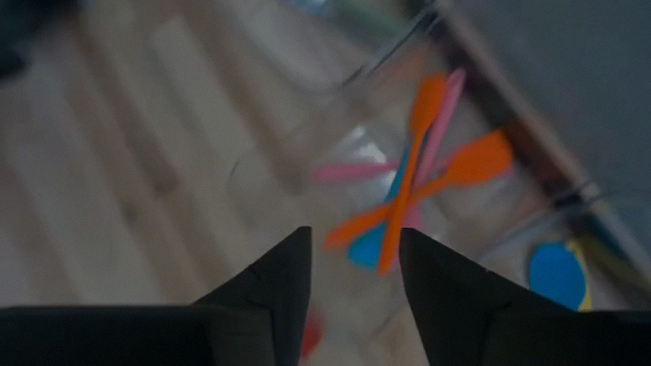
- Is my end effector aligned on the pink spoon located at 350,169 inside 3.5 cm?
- no
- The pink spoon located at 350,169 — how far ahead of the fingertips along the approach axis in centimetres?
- 23.9 cm
